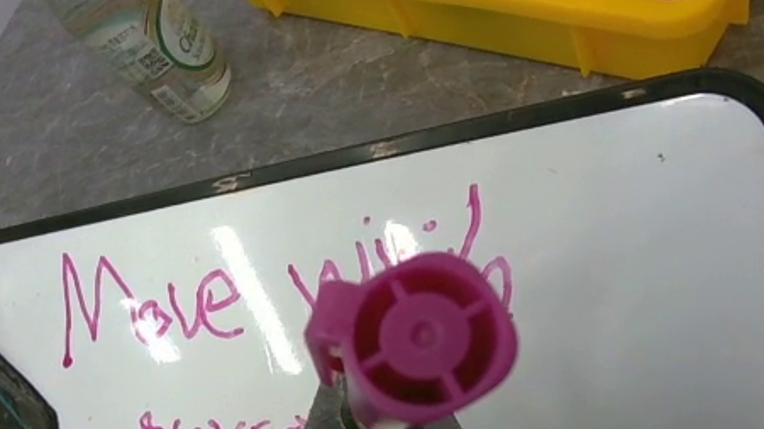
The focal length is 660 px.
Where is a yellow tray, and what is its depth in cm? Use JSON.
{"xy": [590, 27], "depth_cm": 29.5}
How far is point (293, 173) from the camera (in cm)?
19.9
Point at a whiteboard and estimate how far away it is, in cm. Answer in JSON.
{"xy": [631, 231], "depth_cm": 16.4}
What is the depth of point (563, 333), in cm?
17.6
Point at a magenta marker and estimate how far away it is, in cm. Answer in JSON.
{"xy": [420, 339], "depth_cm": 6.4}
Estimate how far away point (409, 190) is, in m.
0.184
